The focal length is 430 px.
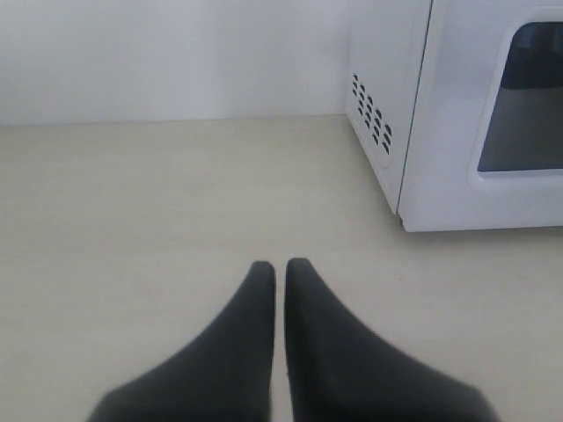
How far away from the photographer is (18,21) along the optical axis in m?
0.446

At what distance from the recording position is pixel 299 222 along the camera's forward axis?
335mm

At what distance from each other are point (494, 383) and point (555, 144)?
0.183 metres

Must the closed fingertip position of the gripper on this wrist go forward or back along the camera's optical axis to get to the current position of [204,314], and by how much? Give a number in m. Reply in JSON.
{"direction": "forward", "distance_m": 0.140}

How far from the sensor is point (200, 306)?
266 mm

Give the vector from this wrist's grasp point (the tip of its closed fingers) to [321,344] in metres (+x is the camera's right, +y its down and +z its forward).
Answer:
(0.005, -0.006, -0.046)

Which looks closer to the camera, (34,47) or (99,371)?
(99,371)

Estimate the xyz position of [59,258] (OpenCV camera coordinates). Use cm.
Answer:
(-15.4, 4.6, 30.5)

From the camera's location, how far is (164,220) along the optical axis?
1.123ft

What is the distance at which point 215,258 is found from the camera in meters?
0.302

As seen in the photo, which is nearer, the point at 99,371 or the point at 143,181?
the point at 99,371

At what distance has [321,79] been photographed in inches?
19.72

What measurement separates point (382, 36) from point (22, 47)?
1.219ft

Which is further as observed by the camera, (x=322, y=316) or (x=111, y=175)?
(x=111, y=175)

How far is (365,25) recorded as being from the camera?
398mm

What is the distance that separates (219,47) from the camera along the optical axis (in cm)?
47.5

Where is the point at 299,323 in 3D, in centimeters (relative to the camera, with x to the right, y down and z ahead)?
(0.4, 2.7, 8.7)

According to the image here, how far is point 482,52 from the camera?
235 millimetres

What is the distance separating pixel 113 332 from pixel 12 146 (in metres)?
0.308

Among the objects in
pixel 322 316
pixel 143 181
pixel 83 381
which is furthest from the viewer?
pixel 143 181

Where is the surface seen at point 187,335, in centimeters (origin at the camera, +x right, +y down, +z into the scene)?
(-5.2, 8.1, 24.6)

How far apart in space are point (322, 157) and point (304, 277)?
33.0 cm

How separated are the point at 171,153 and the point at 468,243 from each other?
0.950 ft

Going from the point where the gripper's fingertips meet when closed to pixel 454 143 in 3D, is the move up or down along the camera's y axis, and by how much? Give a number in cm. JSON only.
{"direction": "up", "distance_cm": 6.1}

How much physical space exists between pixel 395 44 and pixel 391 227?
131 mm

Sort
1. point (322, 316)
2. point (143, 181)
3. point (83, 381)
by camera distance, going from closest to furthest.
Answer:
point (322, 316) < point (83, 381) < point (143, 181)

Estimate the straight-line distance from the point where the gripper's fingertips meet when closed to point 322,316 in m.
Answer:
0.037
